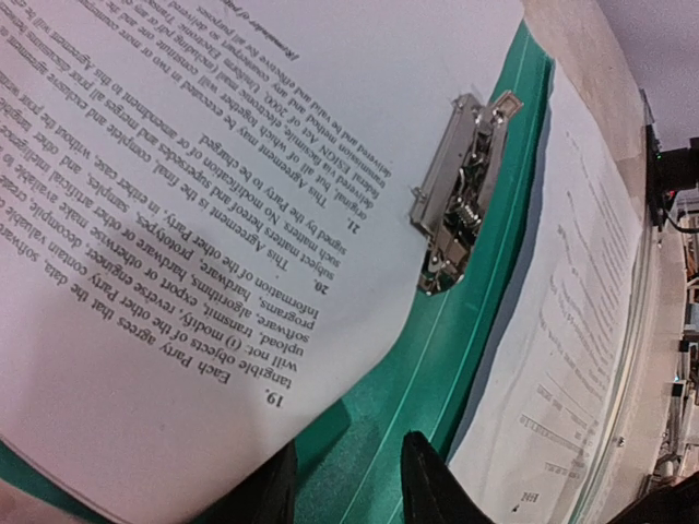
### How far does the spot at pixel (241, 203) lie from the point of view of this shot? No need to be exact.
89 mm

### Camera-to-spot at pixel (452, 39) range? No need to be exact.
144 mm

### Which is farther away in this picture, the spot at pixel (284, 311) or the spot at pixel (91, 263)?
the spot at pixel (284, 311)

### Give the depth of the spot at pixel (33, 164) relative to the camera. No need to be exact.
60 mm

